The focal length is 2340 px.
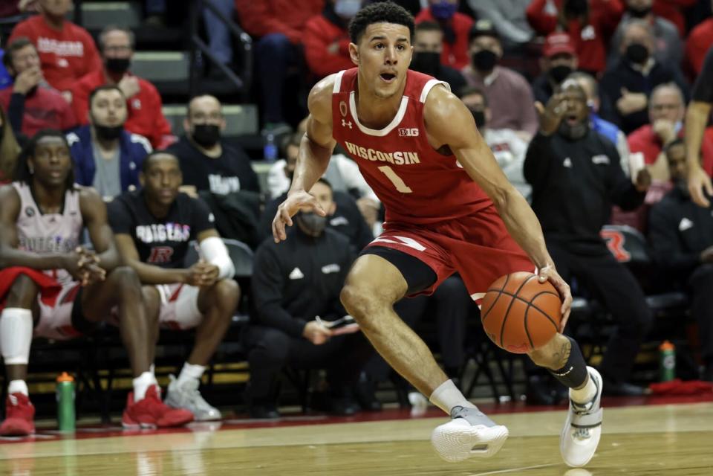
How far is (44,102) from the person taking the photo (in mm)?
16687

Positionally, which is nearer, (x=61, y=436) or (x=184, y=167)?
(x=61, y=436)

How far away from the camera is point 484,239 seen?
9406mm

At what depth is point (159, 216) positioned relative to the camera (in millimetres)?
14797

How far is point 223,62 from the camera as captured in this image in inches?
819

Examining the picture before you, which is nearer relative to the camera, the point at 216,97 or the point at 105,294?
the point at 105,294

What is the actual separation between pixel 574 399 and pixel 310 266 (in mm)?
5522

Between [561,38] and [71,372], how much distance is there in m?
6.57

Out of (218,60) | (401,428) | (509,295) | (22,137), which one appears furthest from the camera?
(218,60)

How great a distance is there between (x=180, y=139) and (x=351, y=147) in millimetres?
7718

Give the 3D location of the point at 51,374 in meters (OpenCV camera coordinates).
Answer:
(-1.98, 0.88, 15.20)

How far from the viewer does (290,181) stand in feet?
52.6

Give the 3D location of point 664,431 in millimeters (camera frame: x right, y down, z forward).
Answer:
(1445, 908, 11008)

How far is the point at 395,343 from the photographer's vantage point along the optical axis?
8523 millimetres

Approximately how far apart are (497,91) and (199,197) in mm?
4565

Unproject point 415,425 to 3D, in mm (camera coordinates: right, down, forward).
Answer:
(321, 1020, 12758)

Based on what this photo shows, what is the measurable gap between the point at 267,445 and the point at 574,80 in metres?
5.82

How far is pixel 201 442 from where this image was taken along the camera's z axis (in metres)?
11.4

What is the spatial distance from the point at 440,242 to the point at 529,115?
33.1 feet

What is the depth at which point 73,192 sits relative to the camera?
1437 cm

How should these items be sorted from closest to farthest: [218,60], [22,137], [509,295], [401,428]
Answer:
[509,295], [401,428], [22,137], [218,60]

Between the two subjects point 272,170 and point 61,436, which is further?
point 272,170

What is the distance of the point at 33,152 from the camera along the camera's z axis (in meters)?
14.1
